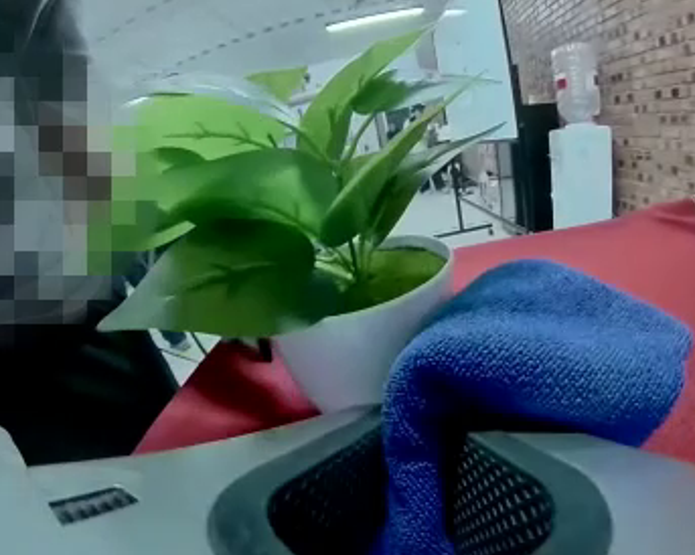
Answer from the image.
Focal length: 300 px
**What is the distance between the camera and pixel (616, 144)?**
148.5 centimetres

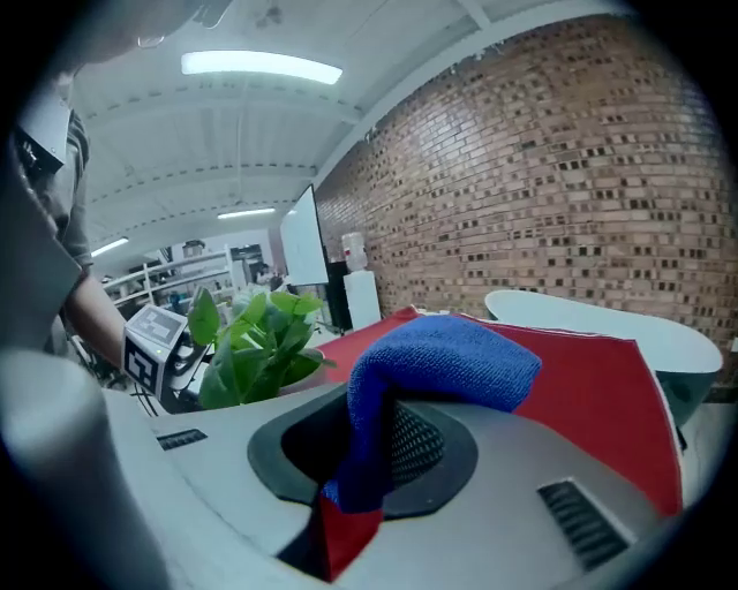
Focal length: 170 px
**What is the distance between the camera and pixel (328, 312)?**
322.8 centimetres

